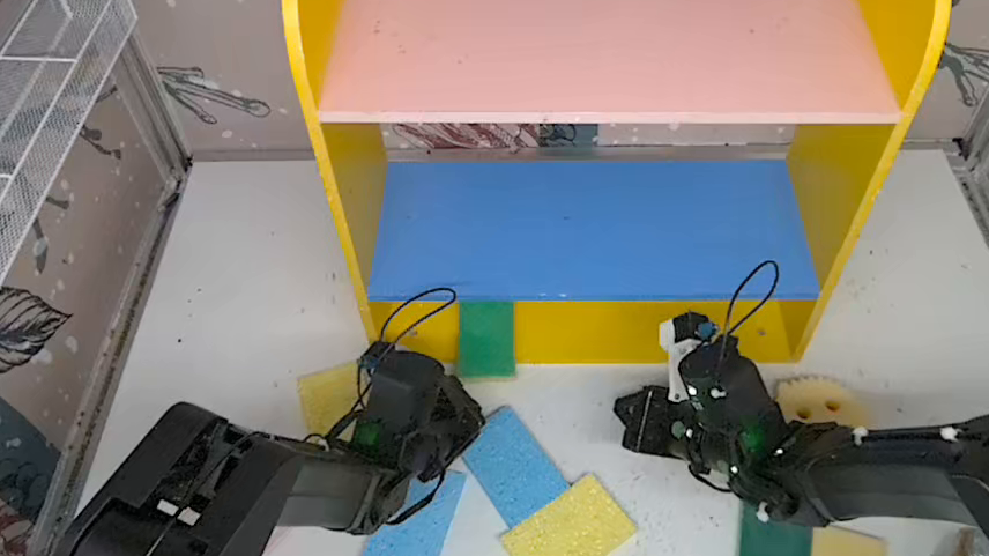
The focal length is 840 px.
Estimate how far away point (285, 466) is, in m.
0.506
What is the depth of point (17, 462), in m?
0.911
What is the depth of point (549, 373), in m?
0.977
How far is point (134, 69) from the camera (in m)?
1.126
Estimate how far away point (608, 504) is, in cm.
88.6
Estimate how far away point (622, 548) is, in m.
0.865
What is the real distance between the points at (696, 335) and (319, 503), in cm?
40.7
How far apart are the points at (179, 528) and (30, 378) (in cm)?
58.3
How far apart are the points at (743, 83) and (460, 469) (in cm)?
51.1
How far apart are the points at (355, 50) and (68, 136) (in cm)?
30.9
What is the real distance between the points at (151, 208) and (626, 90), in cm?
82.5
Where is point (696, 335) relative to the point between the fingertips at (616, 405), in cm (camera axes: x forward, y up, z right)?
-8.1, 8.8, 7.3
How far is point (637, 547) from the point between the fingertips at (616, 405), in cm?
14.8
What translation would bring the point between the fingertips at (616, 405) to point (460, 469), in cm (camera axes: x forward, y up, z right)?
-0.7, -7.0, -17.2
